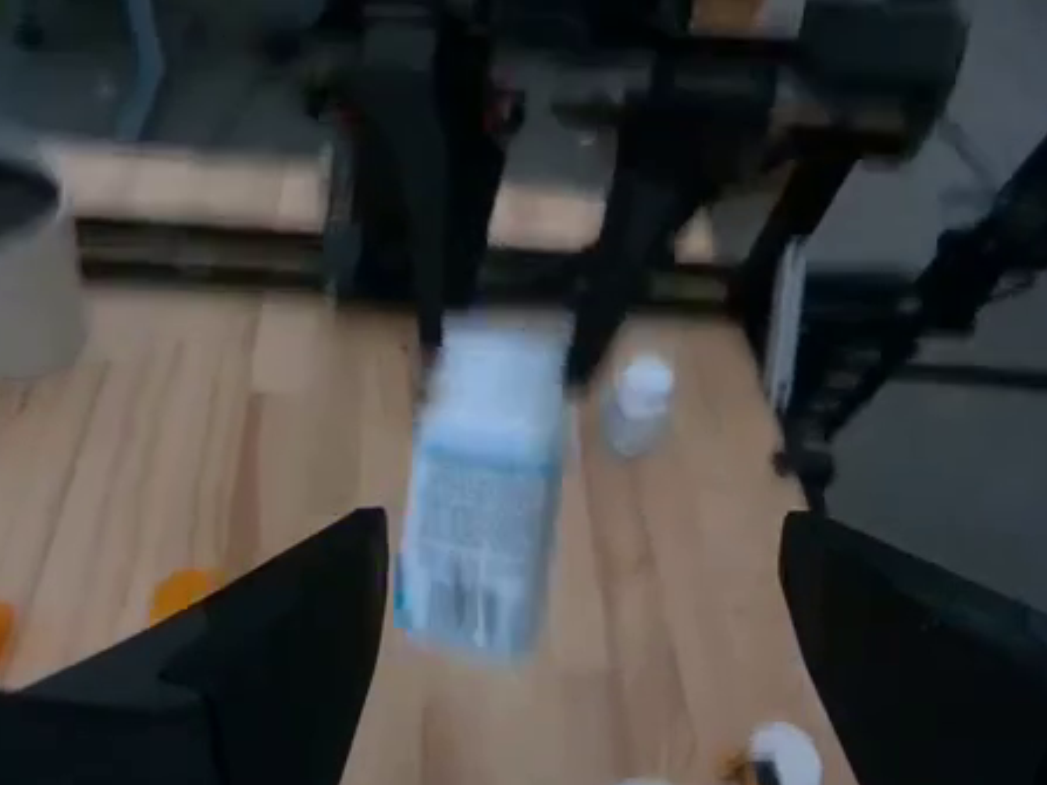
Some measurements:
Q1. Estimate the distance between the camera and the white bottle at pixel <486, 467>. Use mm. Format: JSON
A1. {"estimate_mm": 192}

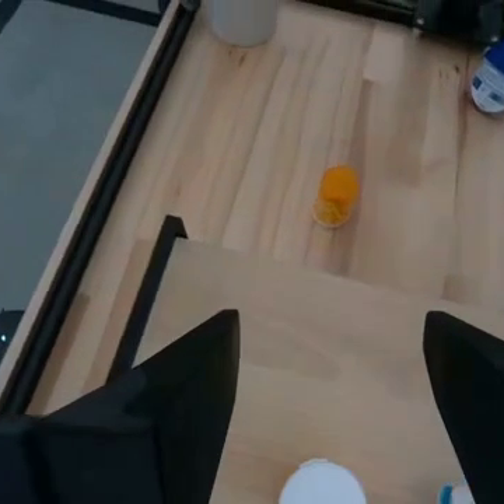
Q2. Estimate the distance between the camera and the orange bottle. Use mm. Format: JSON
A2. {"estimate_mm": 472}

